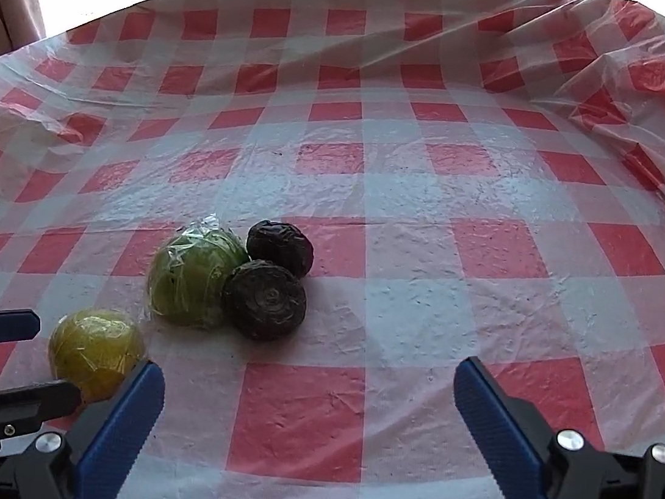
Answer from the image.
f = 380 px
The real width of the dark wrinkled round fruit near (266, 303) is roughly 4.0 centimetres.
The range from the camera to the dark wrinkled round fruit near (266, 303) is 17.6 centimetres.
